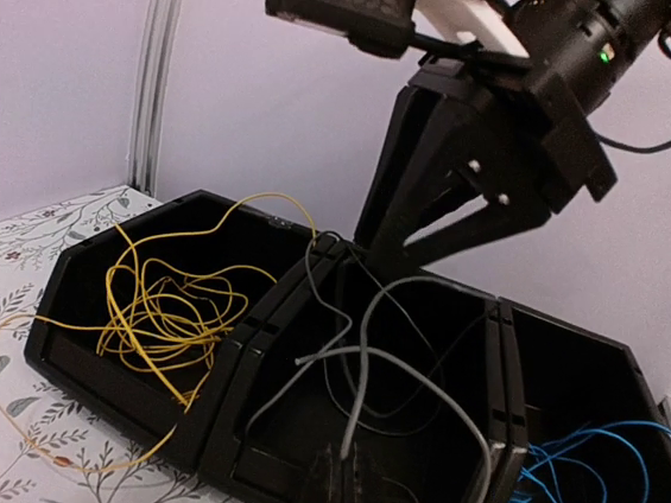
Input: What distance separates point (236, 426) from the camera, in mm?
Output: About 157 mm from the camera.
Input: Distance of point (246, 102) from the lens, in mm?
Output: I'd estimate 438 mm.
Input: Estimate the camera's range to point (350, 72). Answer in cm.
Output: Estimated at 38 cm.
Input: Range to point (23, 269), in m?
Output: Depth: 0.28 m.
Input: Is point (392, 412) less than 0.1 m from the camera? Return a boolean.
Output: false
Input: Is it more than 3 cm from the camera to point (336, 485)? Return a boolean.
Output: true
